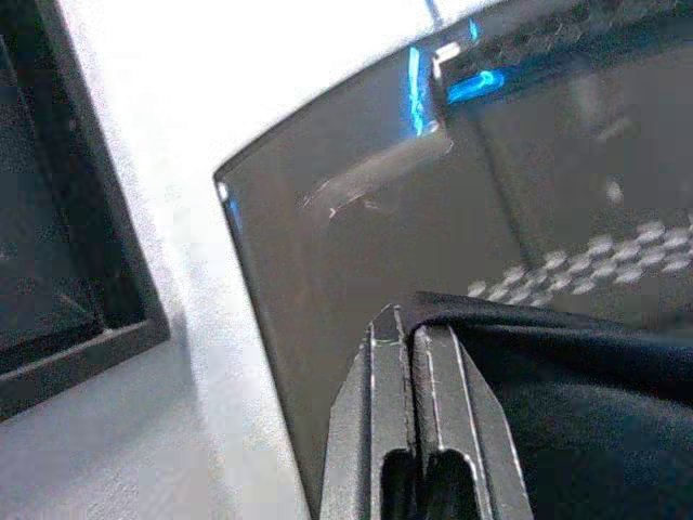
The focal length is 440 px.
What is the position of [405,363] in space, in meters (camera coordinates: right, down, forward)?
(0.010, 0.019, 0.079)

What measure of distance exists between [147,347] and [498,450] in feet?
1.516

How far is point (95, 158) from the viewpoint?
480 mm

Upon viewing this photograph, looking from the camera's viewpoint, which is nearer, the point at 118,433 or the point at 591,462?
the point at 591,462

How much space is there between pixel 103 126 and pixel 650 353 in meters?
0.596

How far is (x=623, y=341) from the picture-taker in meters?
0.095

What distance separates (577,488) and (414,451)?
52mm

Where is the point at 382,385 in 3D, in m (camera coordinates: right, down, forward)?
(0.006, 0.021, 0.074)

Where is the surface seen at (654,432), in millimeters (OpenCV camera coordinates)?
(66, 38, 95)

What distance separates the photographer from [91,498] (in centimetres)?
37.8

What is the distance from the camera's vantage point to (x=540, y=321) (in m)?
0.097

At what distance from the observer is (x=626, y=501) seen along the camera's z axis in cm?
9.2

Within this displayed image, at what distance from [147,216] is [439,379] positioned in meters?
0.510

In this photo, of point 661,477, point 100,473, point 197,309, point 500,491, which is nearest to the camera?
point 500,491

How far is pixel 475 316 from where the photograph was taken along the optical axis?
9.2 cm

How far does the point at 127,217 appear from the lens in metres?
0.482

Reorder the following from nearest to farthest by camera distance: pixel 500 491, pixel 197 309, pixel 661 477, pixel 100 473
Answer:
pixel 500 491 < pixel 661 477 < pixel 100 473 < pixel 197 309

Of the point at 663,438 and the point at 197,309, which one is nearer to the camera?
the point at 663,438

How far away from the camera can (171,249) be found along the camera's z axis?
504 mm

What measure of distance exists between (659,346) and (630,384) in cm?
1.0

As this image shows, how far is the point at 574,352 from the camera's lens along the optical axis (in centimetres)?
9.6

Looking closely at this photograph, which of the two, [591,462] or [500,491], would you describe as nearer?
[500,491]

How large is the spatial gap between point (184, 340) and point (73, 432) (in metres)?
0.143
